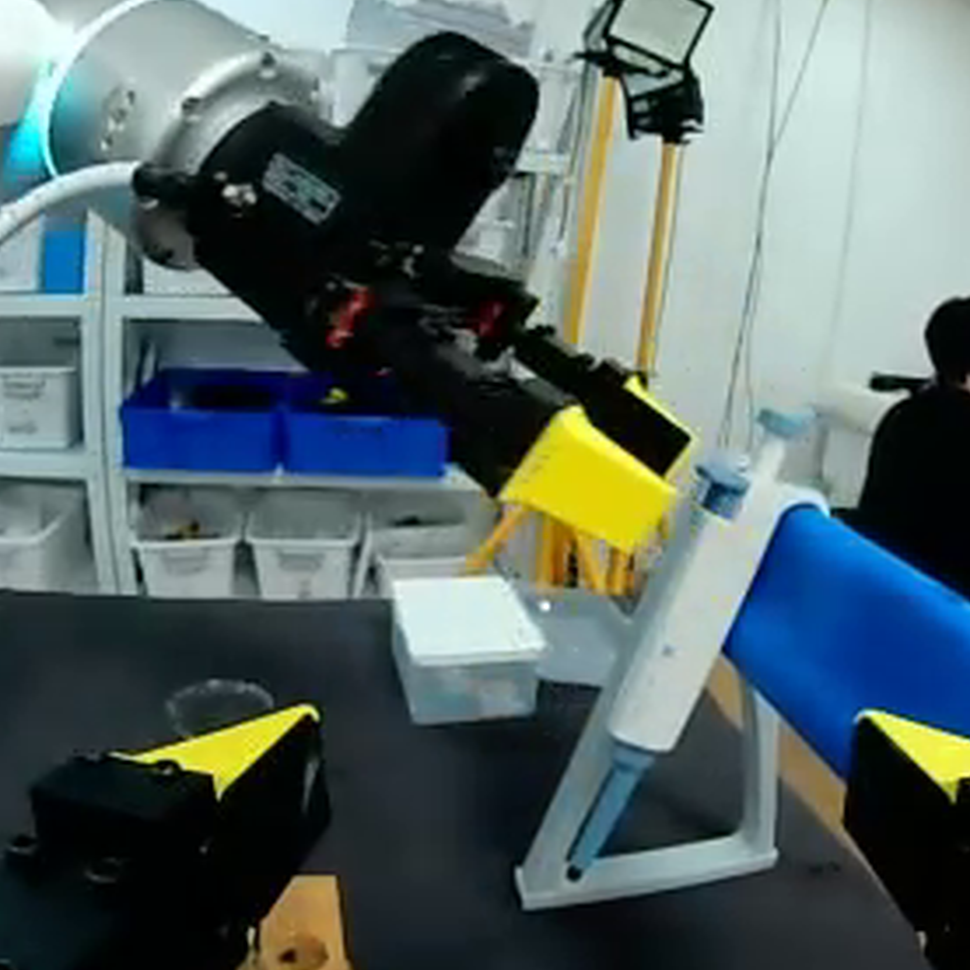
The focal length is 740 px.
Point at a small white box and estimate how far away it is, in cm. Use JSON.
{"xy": [467, 642], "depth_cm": 54.5}
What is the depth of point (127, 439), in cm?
157.4
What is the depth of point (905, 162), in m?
2.67
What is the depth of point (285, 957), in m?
0.23
